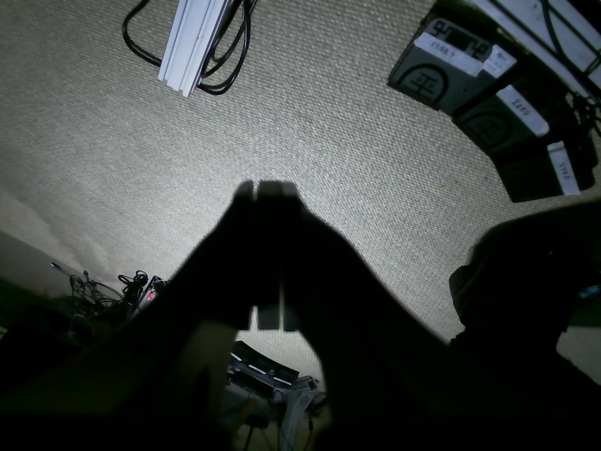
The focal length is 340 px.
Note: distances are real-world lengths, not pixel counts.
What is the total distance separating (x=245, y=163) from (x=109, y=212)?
0.551 m

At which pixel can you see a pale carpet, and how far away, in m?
(62,124), 0.819 m

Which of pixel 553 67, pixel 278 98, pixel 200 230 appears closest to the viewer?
pixel 553 67

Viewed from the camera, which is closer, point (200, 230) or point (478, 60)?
point (478, 60)

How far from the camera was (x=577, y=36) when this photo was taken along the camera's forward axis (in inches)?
16.83

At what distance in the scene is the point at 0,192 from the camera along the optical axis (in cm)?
109.9

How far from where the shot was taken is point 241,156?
763mm

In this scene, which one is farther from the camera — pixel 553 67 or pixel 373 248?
pixel 373 248

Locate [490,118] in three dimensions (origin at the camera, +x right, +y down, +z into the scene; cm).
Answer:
(28.9, -16.3, 54.7)

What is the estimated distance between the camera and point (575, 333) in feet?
3.175

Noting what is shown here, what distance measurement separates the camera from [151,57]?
0.644 m

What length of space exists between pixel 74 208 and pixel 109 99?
503mm

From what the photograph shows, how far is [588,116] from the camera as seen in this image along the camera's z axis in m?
0.518

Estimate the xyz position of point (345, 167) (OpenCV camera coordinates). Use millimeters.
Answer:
(92, -120, 722)

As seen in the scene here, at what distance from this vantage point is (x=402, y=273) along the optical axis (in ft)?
3.033

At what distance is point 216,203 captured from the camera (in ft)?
2.929

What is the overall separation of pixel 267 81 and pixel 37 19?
48.1cm

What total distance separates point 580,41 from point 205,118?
604 millimetres
